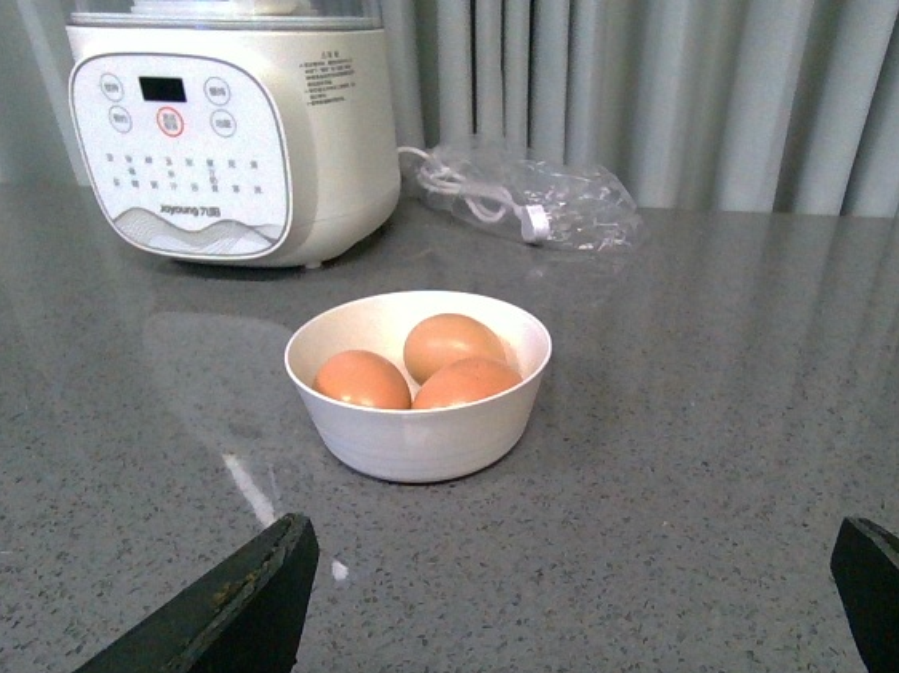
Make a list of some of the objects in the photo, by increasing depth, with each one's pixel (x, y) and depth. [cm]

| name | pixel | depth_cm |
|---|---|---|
| white bowl | [427, 446] | 25.3 |
| brown egg | [464, 381] | 26.4 |
| brown egg | [357, 378] | 26.9 |
| brown egg | [439, 341] | 30.5 |
| white soy milk maker | [261, 133] | 40.7 |
| clear plastic bag | [493, 187] | 59.8 |

